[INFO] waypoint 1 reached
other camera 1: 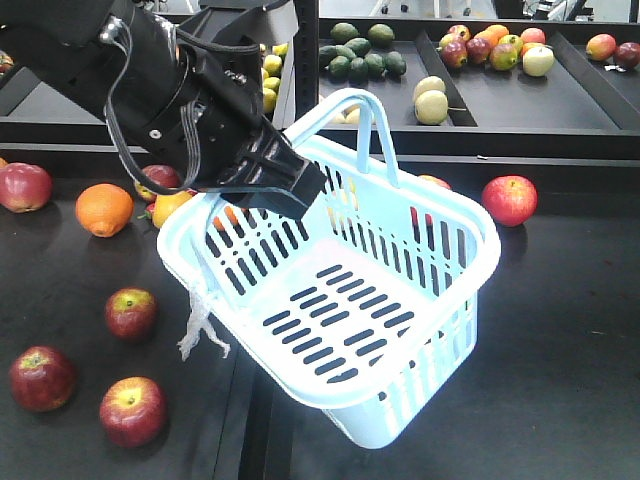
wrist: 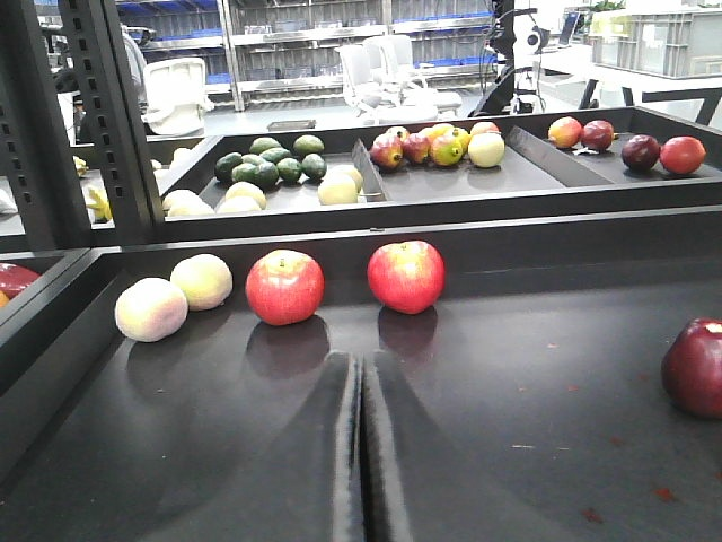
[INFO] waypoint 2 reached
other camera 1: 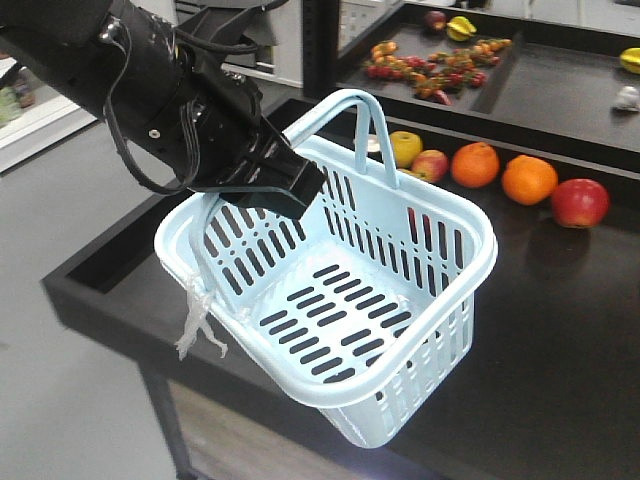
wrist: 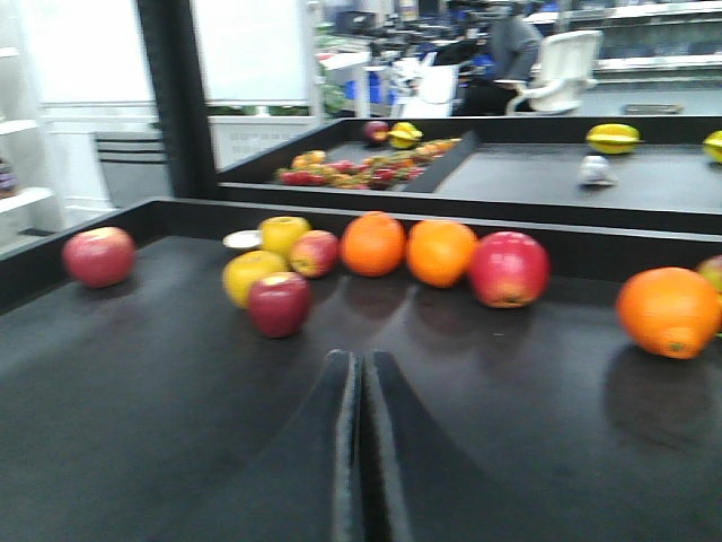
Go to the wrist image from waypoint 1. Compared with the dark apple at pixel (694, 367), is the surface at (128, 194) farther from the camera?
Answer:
Yes.
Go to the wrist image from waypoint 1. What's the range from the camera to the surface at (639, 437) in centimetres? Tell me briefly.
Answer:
About 48.2 cm from the camera.
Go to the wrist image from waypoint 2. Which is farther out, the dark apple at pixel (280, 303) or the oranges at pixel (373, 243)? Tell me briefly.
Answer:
My answer is the oranges.
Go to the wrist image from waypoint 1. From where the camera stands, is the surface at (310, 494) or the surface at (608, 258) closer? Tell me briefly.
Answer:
The surface at (310, 494) is the nearer one.
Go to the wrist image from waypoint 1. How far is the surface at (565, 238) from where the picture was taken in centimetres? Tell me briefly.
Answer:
79.4 cm, roughly.
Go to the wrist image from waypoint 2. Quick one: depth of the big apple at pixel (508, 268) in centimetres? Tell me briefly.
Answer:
The depth is 67.5 cm.
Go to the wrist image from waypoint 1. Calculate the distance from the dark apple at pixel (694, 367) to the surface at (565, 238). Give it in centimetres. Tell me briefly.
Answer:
Roughly 33.9 cm.
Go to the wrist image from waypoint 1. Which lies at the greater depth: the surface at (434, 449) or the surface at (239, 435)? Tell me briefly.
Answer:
The surface at (239, 435) is more distant.
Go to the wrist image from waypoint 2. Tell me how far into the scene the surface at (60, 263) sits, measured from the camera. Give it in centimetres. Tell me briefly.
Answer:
89.5 cm.
